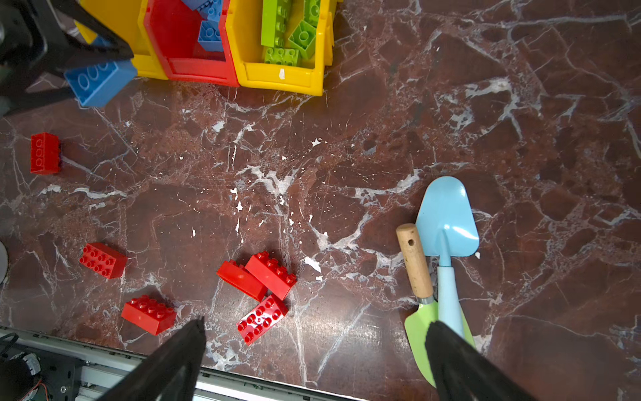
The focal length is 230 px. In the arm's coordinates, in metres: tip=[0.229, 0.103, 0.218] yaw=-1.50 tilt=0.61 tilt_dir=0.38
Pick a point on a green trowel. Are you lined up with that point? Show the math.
Green trowel: at (419, 320)
Going straight down, the gripper lands at: (343, 259)
Offset right in the image ≈ 0.089 m
Offset up in the image ≈ -0.063 m
Image right, in the arm's axes = (cos(yaw), sin(yaw)) = (cos(-1.50), sin(-1.50)) = (0.071, -0.997)
Image up, in the arm's axes = (-sin(yaw), cos(yaw)) = (0.997, 0.071)
Move = offset right · image right + offset up · image up = 0.089 · (0.071, -0.997) + (-0.063) · (0.997, 0.071) = (-0.056, -0.093) m
New position = tip + move = (0.229, 0.103) + (-0.056, -0.093) = (0.173, 0.010) m
Length of the move = √((-0.056)² + (-0.093)²) = 0.109 m
Lined up (within 0.02 m)? 0.109 ≥ 0.02, so no
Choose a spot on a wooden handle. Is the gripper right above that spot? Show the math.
Wooden handle: at (410, 244)
Going straight down, the gripper lands at: (343, 259)
Offset right in the image ≈ 0.078 m
Offset up in the image ≈ 0.022 m
Image right, in the arm's axes = (cos(yaw), sin(yaw)) = (cos(-1.50), sin(-1.50)) = (0.071, -0.997)
Image up, in the arm's axes = (-sin(yaw), cos(yaw)) = (0.997, 0.071)
Move = offset right · image right + offset up · image up = 0.078 · (0.071, -0.997) + 0.022 · (0.997, 0.071) = (0.027, -0.076) m
New position = tip + move = (0.229, 0.103) + (0.027, -0.076) = (0.256, 0.027) m
Length of the move = √(0.027² + (-0.076)²) = 0.081 m
Lined up (within 0.02 m)? 0.081 ≥ 0.02, so no
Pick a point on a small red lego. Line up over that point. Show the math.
Small red lego: at (101, 258)
Going straight down, the gripper lands at: (343, 259)
Offset right in the image ≈ -0.373 m
Offset up in the image ≈ -0.002 m
Image right, in the arm's axes = (cos(yaw), sin(yaw)) = (cos(-1.50), sin(-1.50)) = (0.071, -0.997)
Image up, in the arm's axes = (-sin(yaw), cos(yaw)) = (0.997, 0.071)
Move = offset right · image right + offset up · image up = -0.373 · (0.071, -0.997) + (-0.002) · (0.997, 0.071) = (-0.028, 0.372) m
New position = tip + move = (0.229, 0.103) + (-0.028, 0.372) = (0.201, 0.475) m
Length of the move = √((-0.028)² + 0.372²) = 0.373 m
Lined up to begin with (within 0.02 m)? 0.373 ≥ 0.02, so no
